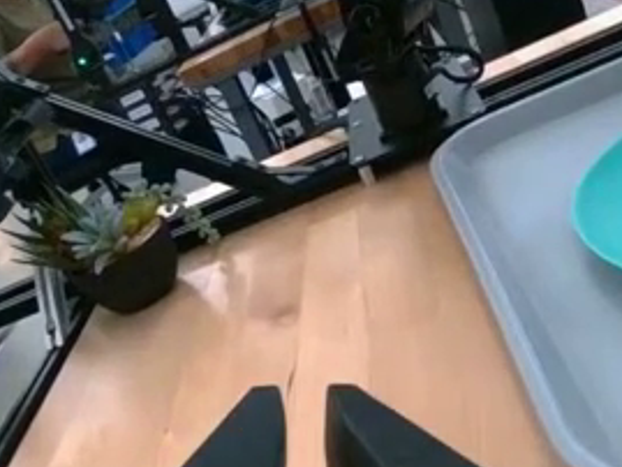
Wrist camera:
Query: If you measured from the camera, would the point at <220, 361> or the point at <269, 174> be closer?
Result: point at <220, 361>
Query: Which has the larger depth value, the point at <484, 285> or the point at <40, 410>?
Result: point at <40, 410>
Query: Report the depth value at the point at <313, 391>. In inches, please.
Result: 17.7
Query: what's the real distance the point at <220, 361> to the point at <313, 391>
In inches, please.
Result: 4.1
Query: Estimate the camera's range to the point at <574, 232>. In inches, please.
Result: 18.9
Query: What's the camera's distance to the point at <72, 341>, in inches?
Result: 27.1
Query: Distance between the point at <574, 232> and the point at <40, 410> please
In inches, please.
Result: 16.7
